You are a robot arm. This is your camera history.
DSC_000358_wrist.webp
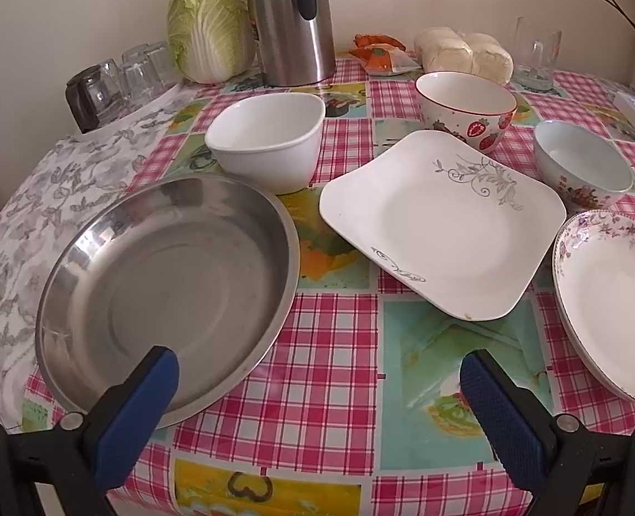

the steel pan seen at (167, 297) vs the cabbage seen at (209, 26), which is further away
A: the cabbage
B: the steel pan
A: the cabbage
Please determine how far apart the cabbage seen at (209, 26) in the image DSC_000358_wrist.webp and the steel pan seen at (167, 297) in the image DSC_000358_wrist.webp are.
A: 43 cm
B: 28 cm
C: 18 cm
A: 43 cm
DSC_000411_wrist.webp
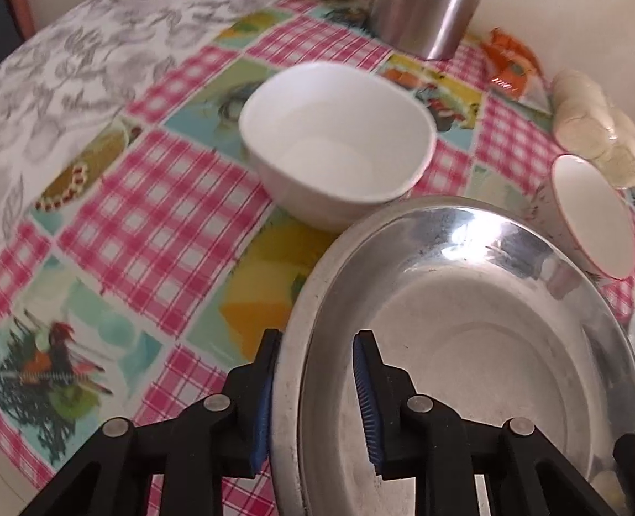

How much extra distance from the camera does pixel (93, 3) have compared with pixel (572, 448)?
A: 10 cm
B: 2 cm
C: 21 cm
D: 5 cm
C: 21 cm
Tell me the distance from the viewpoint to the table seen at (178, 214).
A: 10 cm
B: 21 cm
B: 21 cm
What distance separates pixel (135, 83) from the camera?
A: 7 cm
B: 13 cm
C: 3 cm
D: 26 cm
D: 26 cm
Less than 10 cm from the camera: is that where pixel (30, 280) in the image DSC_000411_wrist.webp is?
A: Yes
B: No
B: No
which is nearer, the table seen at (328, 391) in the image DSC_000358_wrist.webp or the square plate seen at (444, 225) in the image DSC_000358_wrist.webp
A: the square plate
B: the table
B: the table
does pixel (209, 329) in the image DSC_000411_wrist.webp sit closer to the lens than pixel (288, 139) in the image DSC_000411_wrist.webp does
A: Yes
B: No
A: Yes
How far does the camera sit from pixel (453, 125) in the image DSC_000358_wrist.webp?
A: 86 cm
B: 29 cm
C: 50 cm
B: 29 cm
